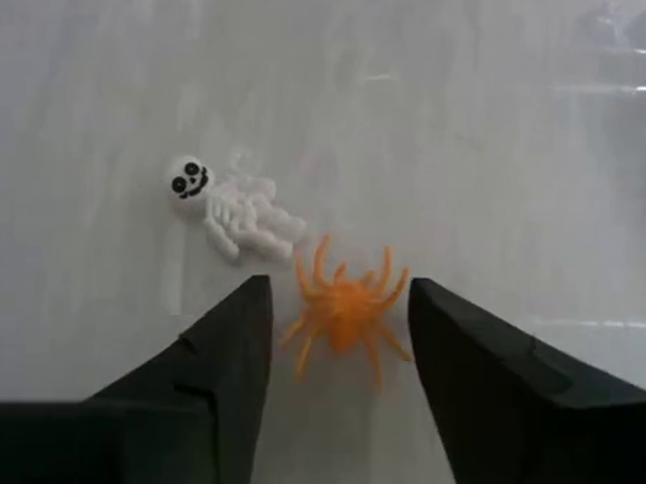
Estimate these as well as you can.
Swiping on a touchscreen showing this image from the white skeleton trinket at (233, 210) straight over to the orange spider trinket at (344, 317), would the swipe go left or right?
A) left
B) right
B)

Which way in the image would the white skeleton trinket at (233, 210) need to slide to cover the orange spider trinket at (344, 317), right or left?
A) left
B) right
B)

